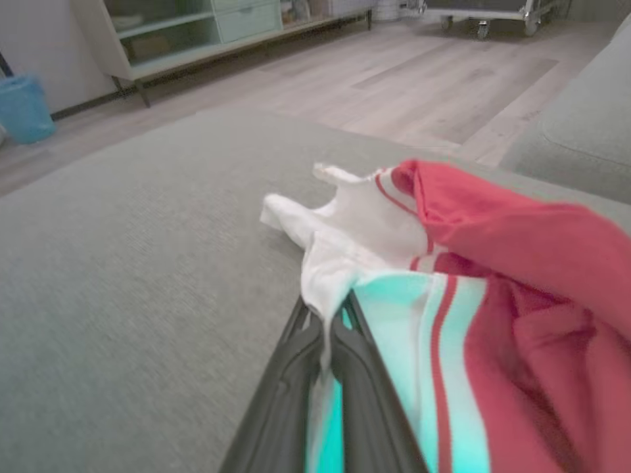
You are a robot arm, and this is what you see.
Work out how far point (534, 145) is from the camera's viewpoint. Reply in plain English.
I'd say 42.7 cm.
Is point (219, 209) less than 20 cm from the camera? Write 1 for yes and 0 for no.
0
Give me the depth of point (56, 20). Reply in plain English.
Roughly 161.0 cm.
For point (154, 37) and point (205, 327), which is farther from the camera? Reply in plain English.
Point (154, 37), by depth.
Depth to point (185, 154), please. Reply in plain English.
About 36.4 cm.
Point (154, 37) is how far from point (205, 327)? Reply in plain English.
Approximately 215.2 cm.
What's the distance to point (400, 31) from the camera position? Reply in plain English.
Point (400, 31) sits about 253.0 cm away.
